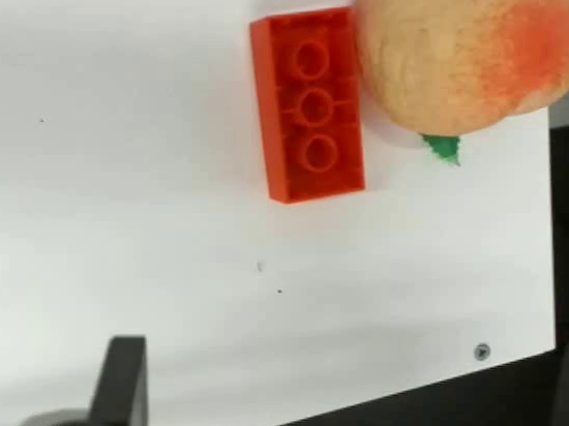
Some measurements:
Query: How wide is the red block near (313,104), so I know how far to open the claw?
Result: Approx. 3.6 cm.
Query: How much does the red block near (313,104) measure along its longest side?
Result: Approx. 6.5 cm.
